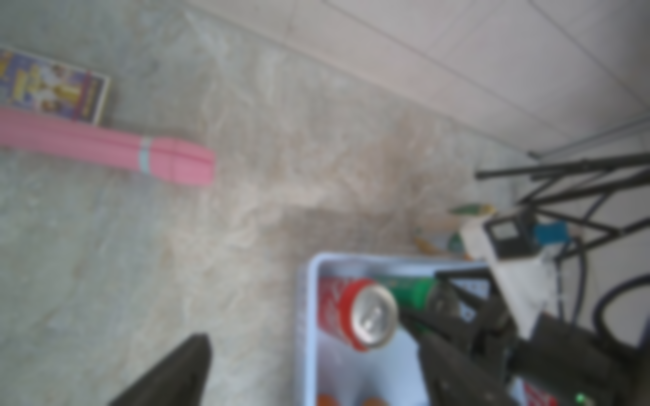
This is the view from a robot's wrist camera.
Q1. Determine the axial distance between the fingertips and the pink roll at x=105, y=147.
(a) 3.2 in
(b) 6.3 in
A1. b

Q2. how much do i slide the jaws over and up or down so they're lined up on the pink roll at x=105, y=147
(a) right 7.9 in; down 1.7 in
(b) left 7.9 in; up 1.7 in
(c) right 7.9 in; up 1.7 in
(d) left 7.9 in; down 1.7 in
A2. b

